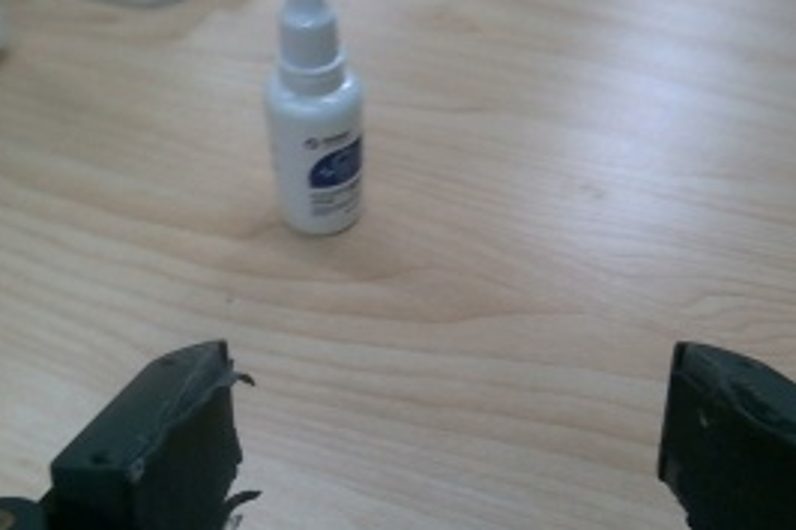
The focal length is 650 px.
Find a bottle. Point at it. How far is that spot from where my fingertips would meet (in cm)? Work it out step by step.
Where the fingertips would meet: at (448, 384), depth ≈ 11.2 cm
Bottle: at (315, 124), depth ≈ 19.3 cm
Ahead = object depth - fingertip depth = 19.3 - 11.2 = 8.1 cm
Right of the fingertips ≈ -3.3 cm
Down from the fingertips ≈ -7.2 cm
Total distance = sqrt(ahead^2 + right^2 + down^2) = sqrt(8.1^2 + (-3.3)^2 + (-7.2)^2) = 11.3 cm
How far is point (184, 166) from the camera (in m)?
0.25
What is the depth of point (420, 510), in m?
0.17
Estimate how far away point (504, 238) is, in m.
0.23
